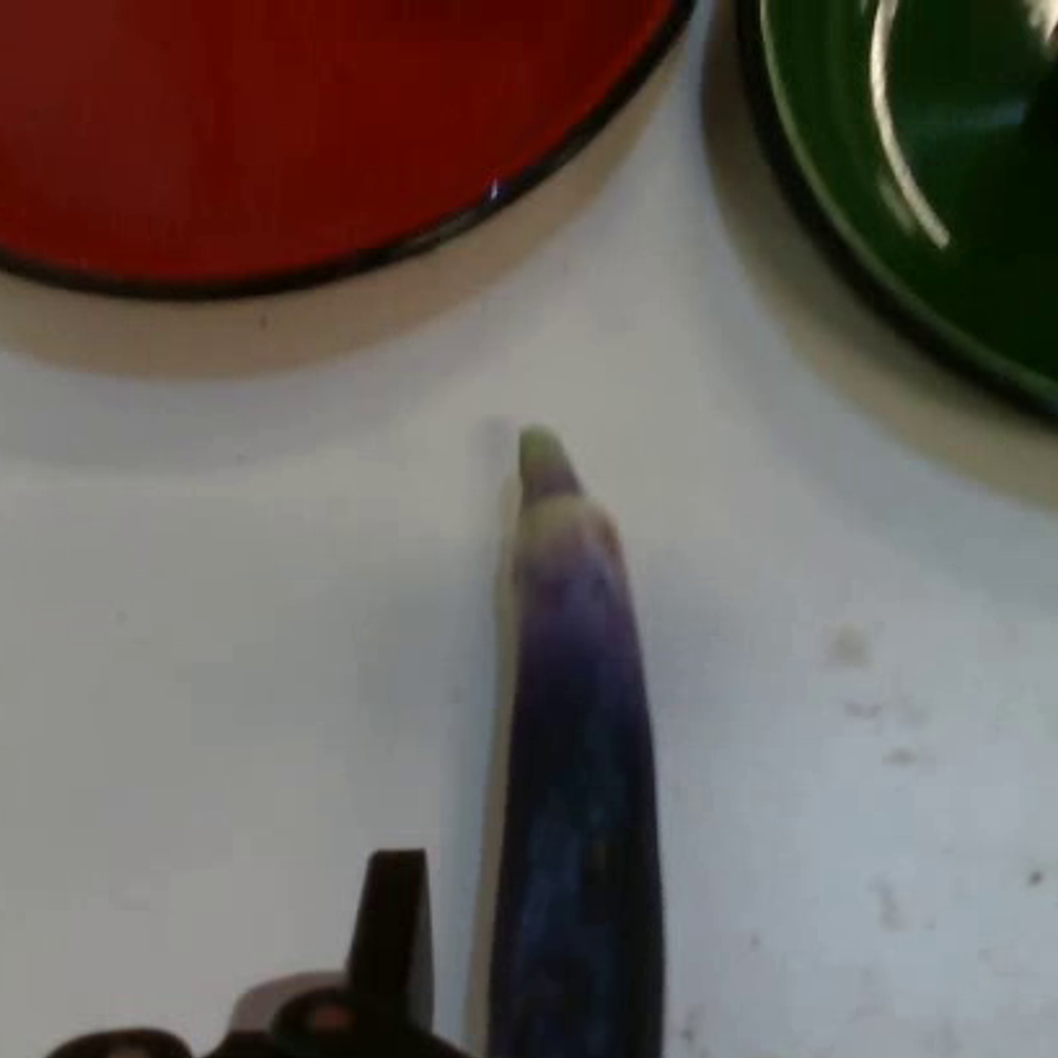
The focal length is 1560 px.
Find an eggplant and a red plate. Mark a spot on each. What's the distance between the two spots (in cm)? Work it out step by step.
Eggplant: pixel (575, 829), depth: about 31.2 cm
Red plate: pixel (40, 208), depth: about 39.6 cm
Offset across the image: about 19.5 cm
Depth offset = 39.6 - 31.2 = 8.4 cm
Distance = sqrt(offset across the image^2 + depth offset^2) = sqrt(19.5^2 + 8.4^2) = 21.2 cm
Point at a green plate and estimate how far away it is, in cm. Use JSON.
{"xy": [948, 262], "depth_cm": 37.1}
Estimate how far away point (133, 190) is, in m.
0.40
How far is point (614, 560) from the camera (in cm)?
33.4
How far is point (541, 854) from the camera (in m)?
0.31
